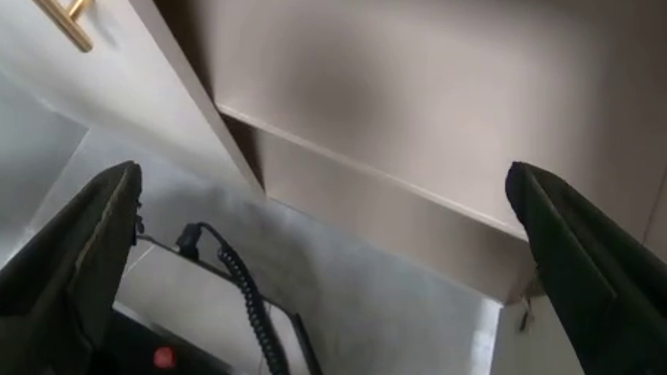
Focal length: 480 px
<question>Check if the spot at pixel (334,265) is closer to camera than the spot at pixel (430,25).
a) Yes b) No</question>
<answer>b) No</answer>
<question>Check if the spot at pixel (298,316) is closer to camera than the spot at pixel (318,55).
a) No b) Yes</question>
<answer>a) No</answer>
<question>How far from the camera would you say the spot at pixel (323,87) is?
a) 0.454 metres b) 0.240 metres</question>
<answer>a) 0.454 metres</answer>
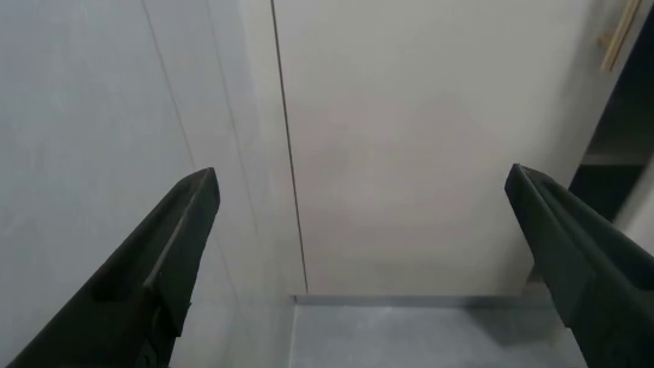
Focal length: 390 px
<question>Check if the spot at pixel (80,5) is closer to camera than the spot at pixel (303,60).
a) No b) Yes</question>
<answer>b) Yes</answer>
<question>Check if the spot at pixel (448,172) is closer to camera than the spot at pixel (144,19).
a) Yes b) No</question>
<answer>b) No</answer>
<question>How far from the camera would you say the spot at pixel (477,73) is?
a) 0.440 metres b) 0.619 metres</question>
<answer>a) 0.440 metres</answer>
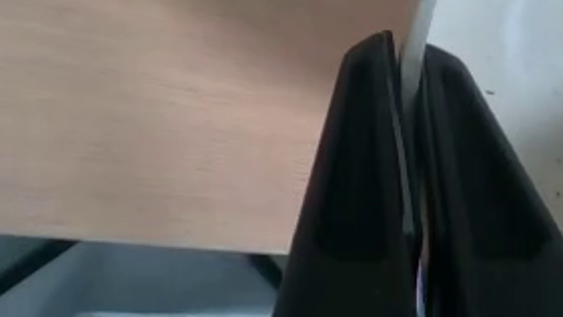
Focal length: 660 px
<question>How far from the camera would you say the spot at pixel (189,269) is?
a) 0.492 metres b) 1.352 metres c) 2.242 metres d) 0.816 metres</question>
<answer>d) 0.816 metres</answer>
